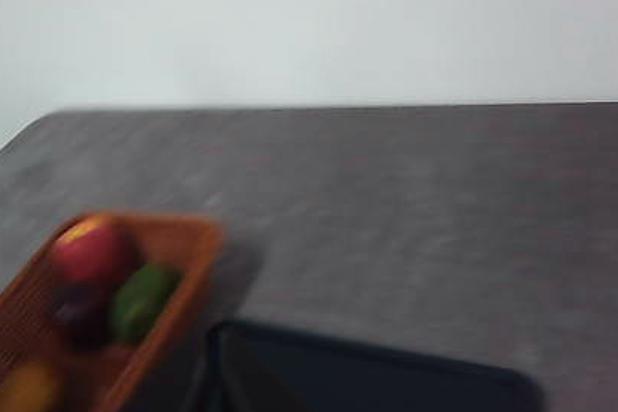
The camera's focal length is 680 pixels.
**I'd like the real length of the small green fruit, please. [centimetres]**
7.4

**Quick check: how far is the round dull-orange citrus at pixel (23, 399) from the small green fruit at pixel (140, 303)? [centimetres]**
11.9

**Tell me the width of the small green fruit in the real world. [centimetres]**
4.2

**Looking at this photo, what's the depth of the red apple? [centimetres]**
63.9

